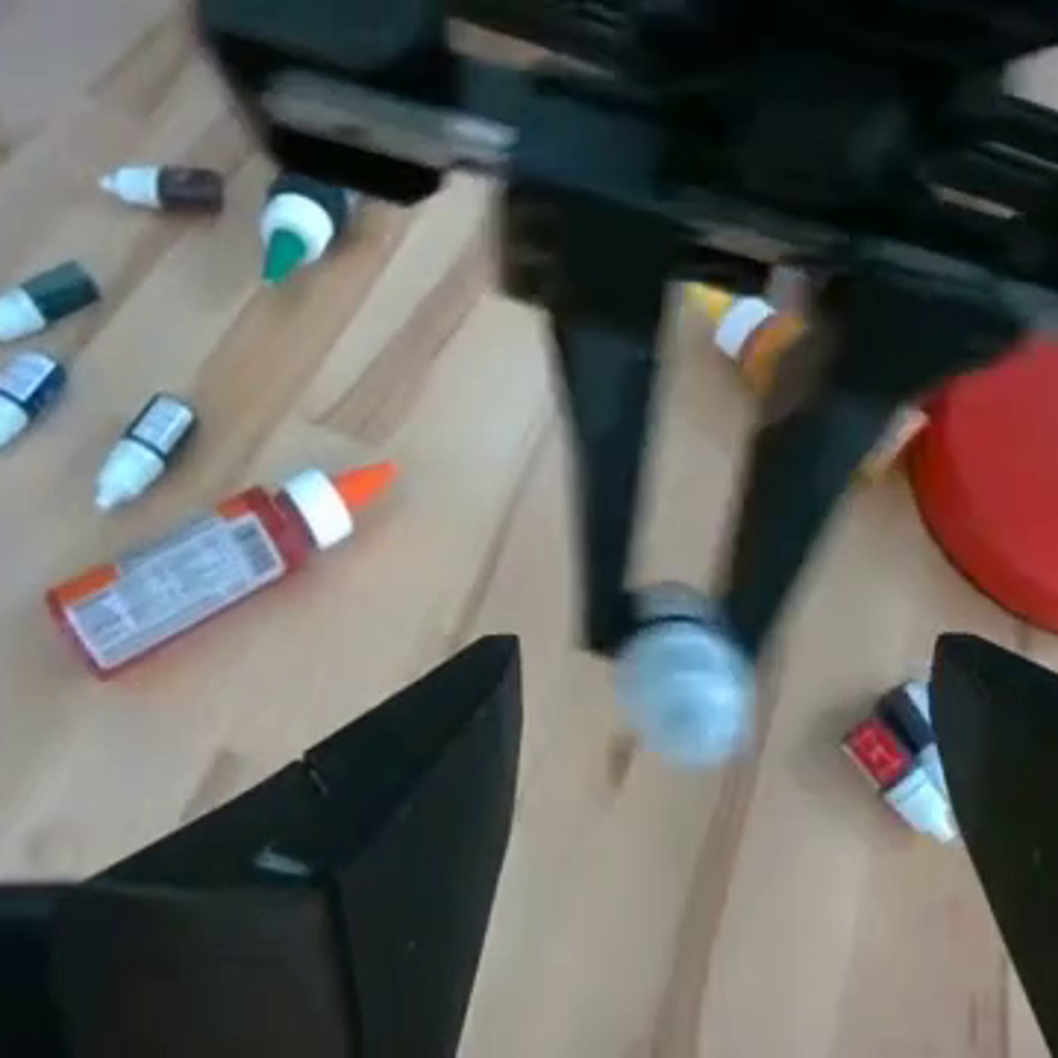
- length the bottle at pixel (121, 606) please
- I make the bottle at pixel (121, 606) about 11.8 centimetres.
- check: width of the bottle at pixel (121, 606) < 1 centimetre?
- No.
